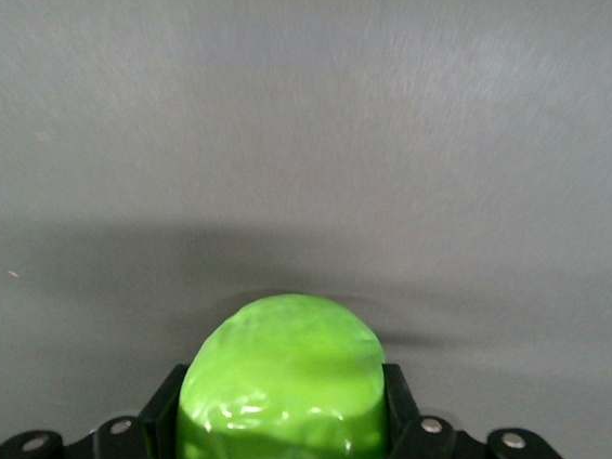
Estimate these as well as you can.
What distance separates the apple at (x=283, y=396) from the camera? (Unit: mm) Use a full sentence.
In this image, the depth of the apple at (x=283, y=396) is roughly 116 millimeters.
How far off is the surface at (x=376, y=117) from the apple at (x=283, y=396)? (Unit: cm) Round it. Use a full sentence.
Taking depth into account, the apple at (x=283, y=396) and the surface at (x=376, y=117) are 11 centimeters apart.
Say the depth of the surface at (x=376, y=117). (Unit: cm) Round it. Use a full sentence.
The z-distance from the camera to the surface at (x=376, y=117) is 16 centimeters.
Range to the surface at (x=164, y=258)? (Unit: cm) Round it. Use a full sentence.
The camera sees the surface at (x=164, y=258) at a depth of 17 centimeters.
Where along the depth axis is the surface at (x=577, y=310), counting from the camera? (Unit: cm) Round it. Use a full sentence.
From the viewpoint of this photo, the surface at (x=577, y=310) is 17 centimeters away.
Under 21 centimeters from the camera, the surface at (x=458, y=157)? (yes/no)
Yes.
